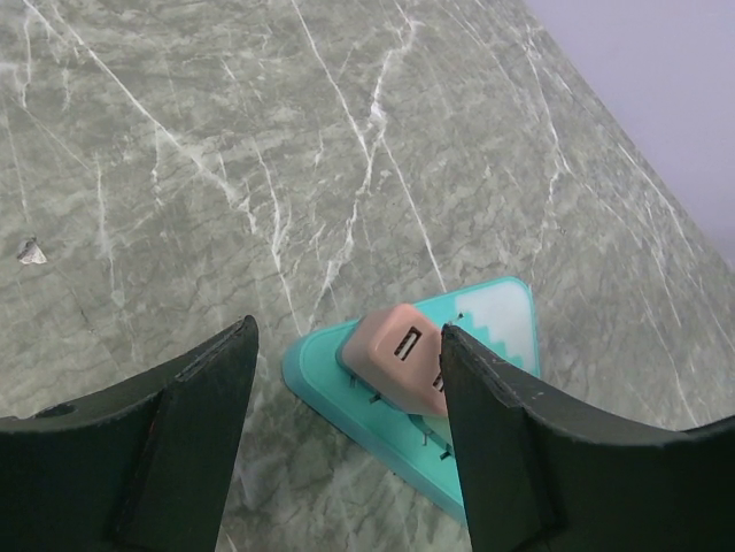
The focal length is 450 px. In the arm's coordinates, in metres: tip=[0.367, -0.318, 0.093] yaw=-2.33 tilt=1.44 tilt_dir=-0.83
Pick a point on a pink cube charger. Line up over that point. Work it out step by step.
Pink cube charger: at (392, 351)
Going straight down, the gripper lands at: (293, 376)
Gap right in the picture ~ 0.017 m
Gap up in the picture ~ -0.003 m
Picture right, in the arm's axes = (cos(yaw), sin(yaw)) = (cos(-2.33), sin(-2.33)) = (-0.688, -0.725)
Picture up, in the arm's axes = (-sin(yaw), cos(yaw)) = (0.725, -0.688)
Move = gap right * picture right + gap up * picture up = 0.017 * (-0.688, -0.725) + (-0.003) * (0.725, -0.688) = (-0.014, -0.010) m
Goal = tip + move = (0.367, -0.318) + (-0.014, -0.010) = (0.353, -0.328) m
Length of the move = sqrt((-0.014)**2 + (-0.010)**2) = 0.017 m
Already lined up (within 0.02 m)? 0.017 < 0.02, so yes
